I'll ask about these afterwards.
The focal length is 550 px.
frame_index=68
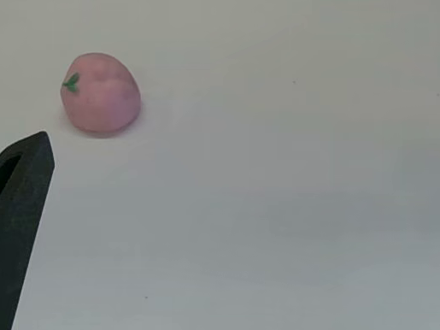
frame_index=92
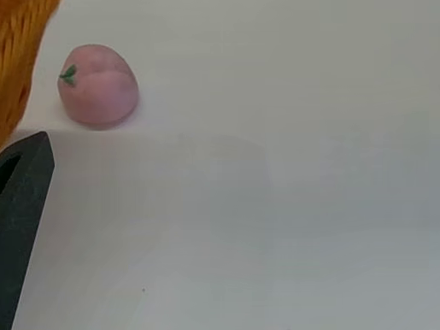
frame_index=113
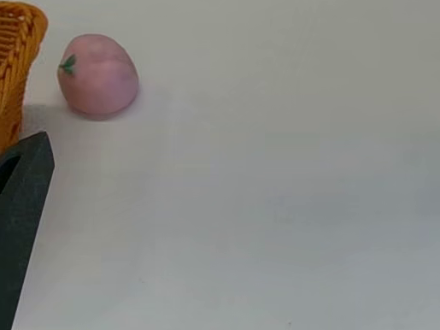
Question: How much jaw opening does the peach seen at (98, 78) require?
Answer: ~5.8 centimeters

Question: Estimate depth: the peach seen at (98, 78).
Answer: ~40.2 centimeters

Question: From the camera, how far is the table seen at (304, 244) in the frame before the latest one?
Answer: ~33.1 centimeters

